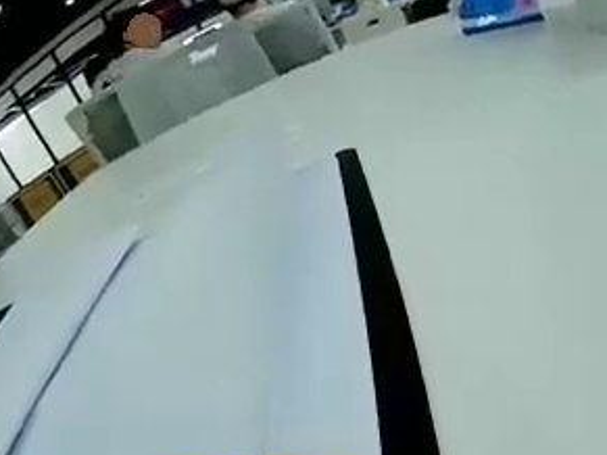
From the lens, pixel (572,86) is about 28 centimeters away.
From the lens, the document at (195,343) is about 20 centimeters away.
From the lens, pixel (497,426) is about 10 centimeters away.
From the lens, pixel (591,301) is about 12 centimeters away.
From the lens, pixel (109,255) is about 38 centimeters away.
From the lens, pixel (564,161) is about 20 centimeters away.
